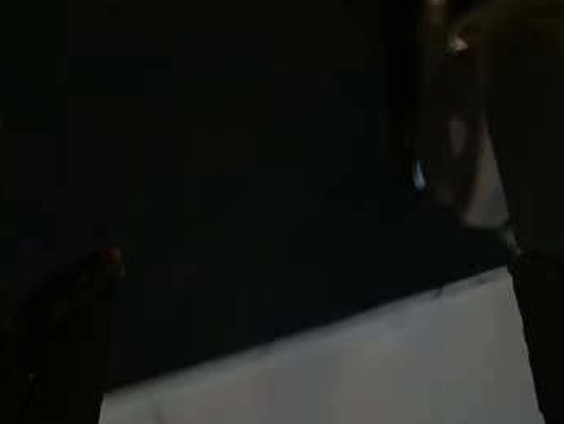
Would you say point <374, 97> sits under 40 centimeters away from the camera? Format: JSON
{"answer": false}
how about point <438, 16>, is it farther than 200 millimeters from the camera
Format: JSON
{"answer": true}
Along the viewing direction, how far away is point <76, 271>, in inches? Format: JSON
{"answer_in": 3.8}
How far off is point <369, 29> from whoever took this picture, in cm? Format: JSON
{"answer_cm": 54.8}
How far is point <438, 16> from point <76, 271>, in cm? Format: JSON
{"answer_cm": 50.6}
